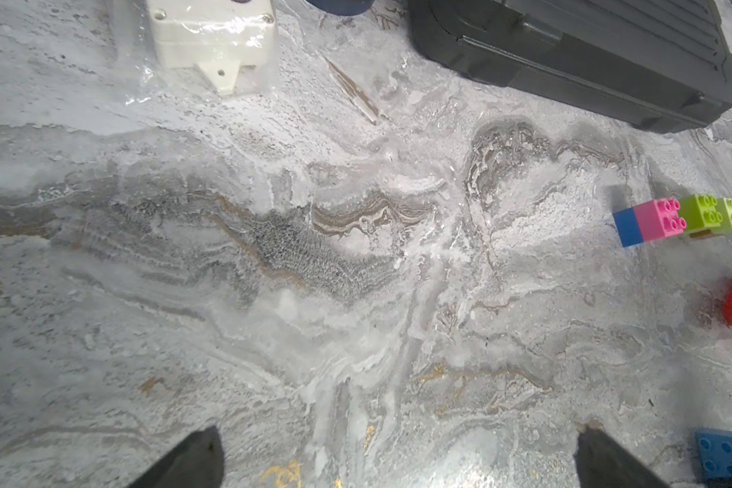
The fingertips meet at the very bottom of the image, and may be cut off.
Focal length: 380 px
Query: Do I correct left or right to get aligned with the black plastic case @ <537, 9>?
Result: My answer: right.
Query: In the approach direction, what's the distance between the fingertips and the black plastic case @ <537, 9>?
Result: The black plastic case @ <537, 9> is 22.3 centimeters ahead.
